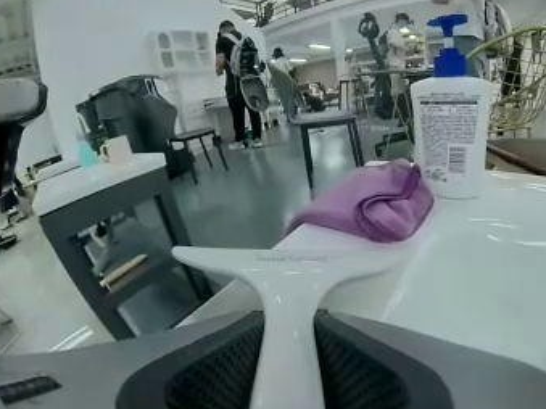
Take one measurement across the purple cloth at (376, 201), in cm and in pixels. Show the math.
Physical size ≈ 11.5 cm
Edges: (313, 201), (434, 201)
Apparent size = 434 − 313 = 121 px
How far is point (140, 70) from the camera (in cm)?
257.7
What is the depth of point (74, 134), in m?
1.909
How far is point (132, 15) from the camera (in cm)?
233.8
